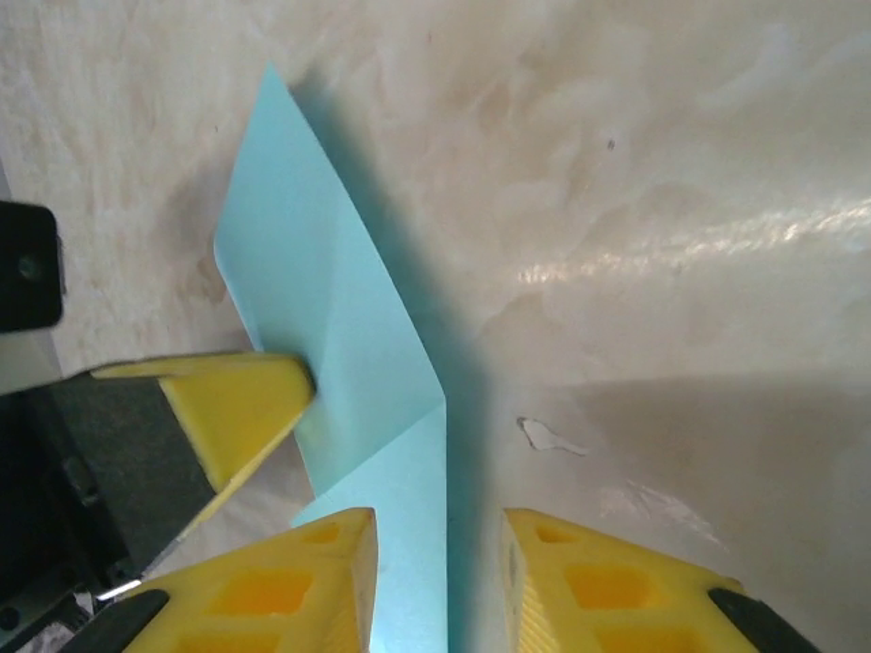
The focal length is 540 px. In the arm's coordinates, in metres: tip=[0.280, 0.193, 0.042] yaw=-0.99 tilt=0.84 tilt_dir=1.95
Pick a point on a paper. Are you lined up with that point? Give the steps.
Paper: at (309, 285)
Spot straight below the gripper: (550, 467)
Error right in the picture ≈ -0.084 m
Error up in the picture ≈ 0.027 m
Picture right, in the arm's axes = (cos(yaw), sin(yaw)) = (cos(-0.99), sin(-0.99)) = (0.549, -0.836)
Picture up, in the arm's axes = (-sin(yaw), cos(yaw)) = (0.836, 0.549)
Move = error right × picture right + error up × picture up = -0.084 × (0.549, -0.836) + 0.027 × (0.836, 0.549) = (-0.024, 0.085) m
Goal = tip + move = (0.280, 0.193) + (-0.024, 0.085) = (0.256, 0.278) m
Distance to move = √((-0.024)² + 0.085²) = 0.088 m
Lined up (within 0.02 m)? 0.088 ≥ 0.02, so no
